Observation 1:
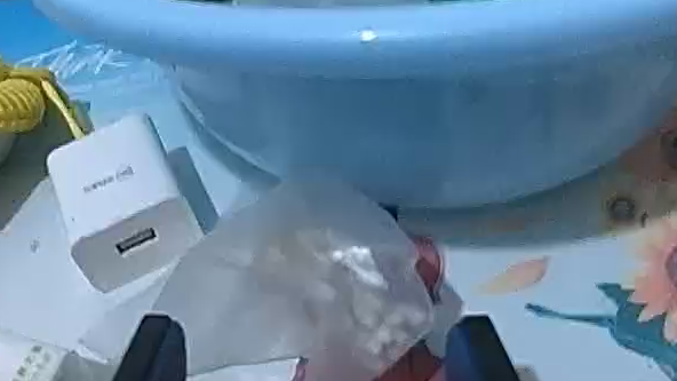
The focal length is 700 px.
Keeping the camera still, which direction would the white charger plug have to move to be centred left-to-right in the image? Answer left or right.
right
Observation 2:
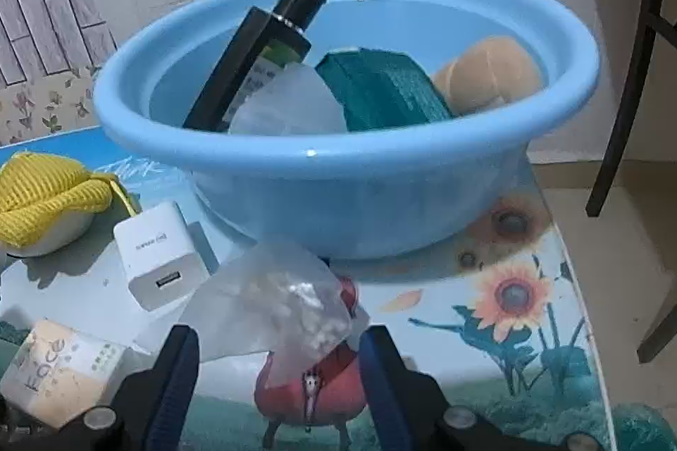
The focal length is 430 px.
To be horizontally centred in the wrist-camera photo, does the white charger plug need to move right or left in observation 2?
right
